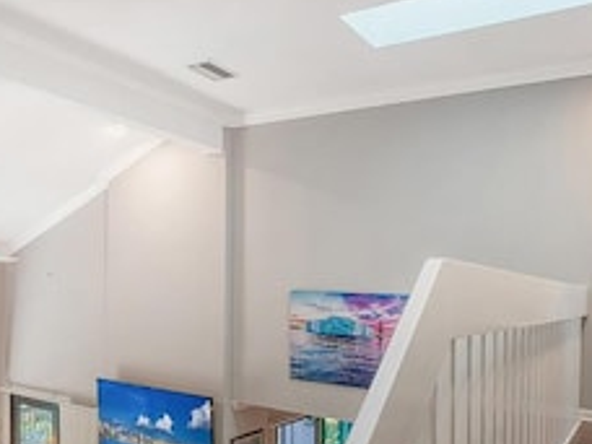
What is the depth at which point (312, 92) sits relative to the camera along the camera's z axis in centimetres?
496

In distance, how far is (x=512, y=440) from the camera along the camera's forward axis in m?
1.90

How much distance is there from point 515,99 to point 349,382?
2408 mm

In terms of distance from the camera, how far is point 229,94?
16.4ft

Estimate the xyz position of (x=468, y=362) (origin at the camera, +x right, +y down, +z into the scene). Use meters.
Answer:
(0.40, 0.34, 1.41)

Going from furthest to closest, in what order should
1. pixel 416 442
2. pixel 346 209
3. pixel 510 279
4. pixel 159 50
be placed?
pixel 346 209 > pixel 159 50 > pixel 510 279 > pixel 416 442

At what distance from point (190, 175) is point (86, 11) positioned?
2454mm

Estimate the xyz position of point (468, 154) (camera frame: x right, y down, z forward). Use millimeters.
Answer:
(1219, -443, 4514)

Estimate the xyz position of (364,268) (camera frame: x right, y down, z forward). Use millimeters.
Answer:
(534, 407, 4837)

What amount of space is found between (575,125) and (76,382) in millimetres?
5491

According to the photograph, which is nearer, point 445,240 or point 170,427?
point 445,240

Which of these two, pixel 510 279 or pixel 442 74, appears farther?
pixel 442 74

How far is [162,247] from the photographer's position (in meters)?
5.91

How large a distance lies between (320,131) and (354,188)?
1.95ft

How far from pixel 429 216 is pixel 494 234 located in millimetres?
492

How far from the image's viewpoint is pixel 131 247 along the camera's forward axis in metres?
6.15

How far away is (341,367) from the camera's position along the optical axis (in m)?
4.79

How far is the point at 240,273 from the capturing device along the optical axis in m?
5.48

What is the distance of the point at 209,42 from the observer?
3.96 metres

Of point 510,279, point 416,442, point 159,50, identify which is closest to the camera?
point 416,442

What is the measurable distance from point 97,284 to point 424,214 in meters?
3.74

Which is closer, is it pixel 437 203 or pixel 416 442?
pixel 416 442

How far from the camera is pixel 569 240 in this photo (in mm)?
4074
